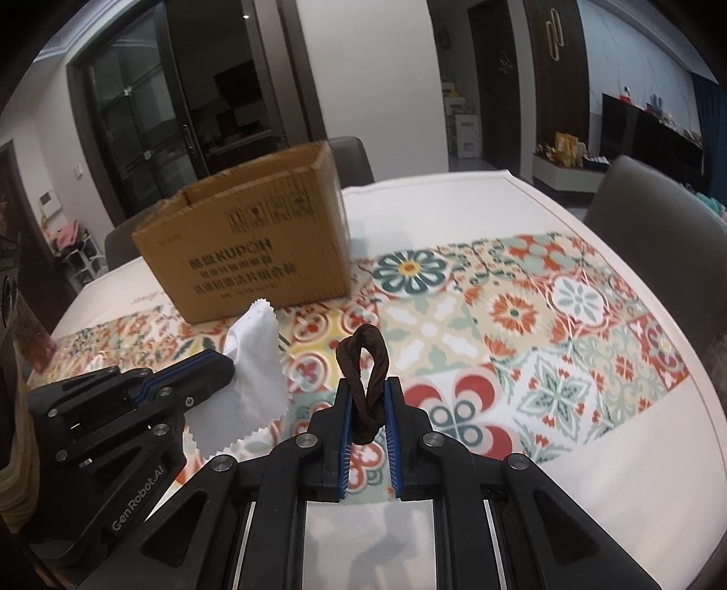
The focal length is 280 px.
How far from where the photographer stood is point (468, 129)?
2.73m

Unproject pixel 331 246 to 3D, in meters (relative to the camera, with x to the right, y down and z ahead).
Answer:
(-0.035, -0.064, 0.262)

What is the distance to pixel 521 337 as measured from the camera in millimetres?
234

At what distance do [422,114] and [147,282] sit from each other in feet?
4.35

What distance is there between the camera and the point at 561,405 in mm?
179

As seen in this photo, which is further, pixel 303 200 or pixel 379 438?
pixel 303 200

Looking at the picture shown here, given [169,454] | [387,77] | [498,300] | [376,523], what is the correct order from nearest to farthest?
1. [169,454]
2. [376,523]
3. [498,300]
4. [387,77]

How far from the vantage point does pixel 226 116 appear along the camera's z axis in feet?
8.53

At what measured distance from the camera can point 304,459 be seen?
0.230 ft

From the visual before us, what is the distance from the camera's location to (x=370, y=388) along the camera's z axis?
4.45 inches

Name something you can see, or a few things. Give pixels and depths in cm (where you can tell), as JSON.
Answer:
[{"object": "patterned tile-print mat", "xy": [523, 317], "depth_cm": 25.1}, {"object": "brown twisted hair band", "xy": [365, 367]}]

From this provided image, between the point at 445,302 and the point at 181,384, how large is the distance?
0.25 metres

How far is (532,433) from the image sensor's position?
17.1 centimetres

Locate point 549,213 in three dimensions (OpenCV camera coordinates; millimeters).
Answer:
(317, -174, 393)

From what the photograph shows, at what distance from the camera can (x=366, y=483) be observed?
0.17m

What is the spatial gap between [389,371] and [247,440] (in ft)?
0.45

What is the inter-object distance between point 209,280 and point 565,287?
410mm

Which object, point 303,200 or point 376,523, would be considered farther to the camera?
point 303,200
